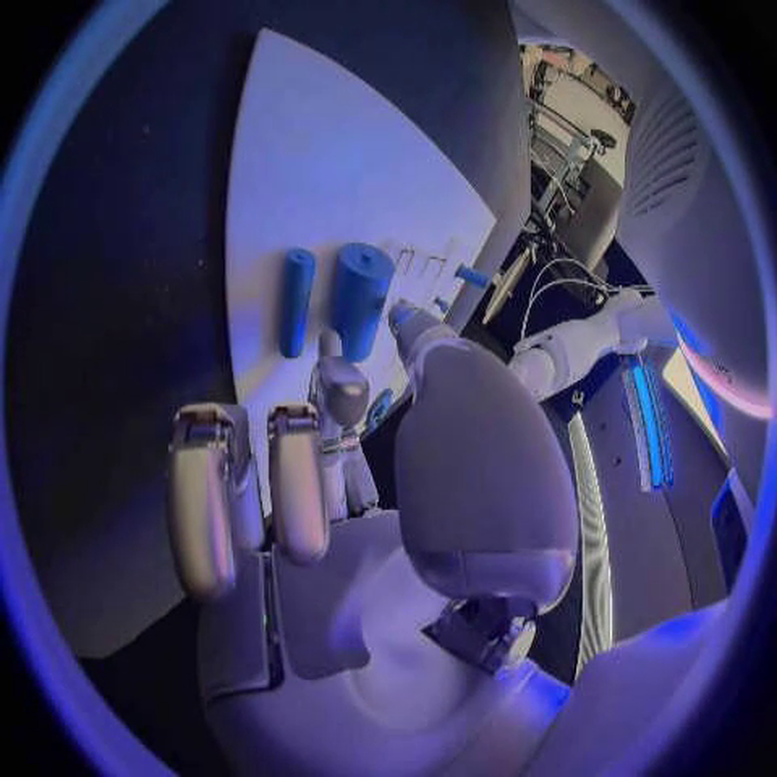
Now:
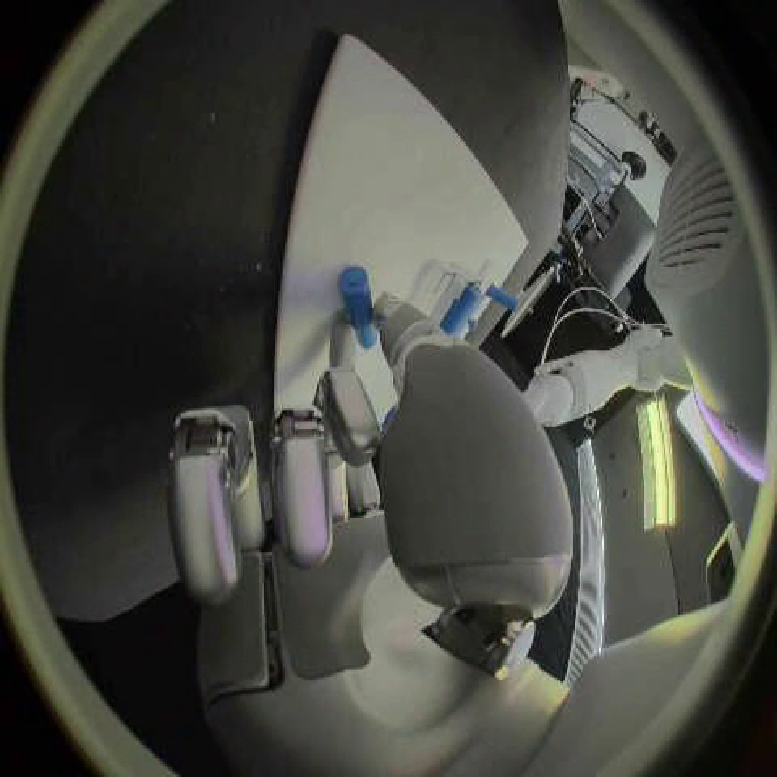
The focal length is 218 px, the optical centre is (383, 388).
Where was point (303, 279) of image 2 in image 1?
[248, 271]
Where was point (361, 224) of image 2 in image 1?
[301, 209]
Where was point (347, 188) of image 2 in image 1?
[281, 175]
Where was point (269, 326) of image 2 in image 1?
[220, 322]
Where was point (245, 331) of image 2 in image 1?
[196, 329]
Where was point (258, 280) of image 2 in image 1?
[203, 277]
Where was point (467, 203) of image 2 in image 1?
[418, 178]
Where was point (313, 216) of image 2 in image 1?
[249, 207]
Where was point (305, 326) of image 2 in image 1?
[257, 319]
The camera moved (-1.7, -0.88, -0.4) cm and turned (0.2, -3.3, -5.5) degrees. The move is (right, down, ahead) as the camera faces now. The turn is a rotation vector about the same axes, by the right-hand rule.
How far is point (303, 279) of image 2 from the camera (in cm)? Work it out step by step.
Match in image 1: (248, 271)
Lens distortion: too large to triangulate
Depth by eye ≈ 9.3 cm
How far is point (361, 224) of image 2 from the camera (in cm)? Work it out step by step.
Match in image 1: (301, 209)
Lens distortion: too large to triangulate
Depth by eye ≈ 9.3 cm
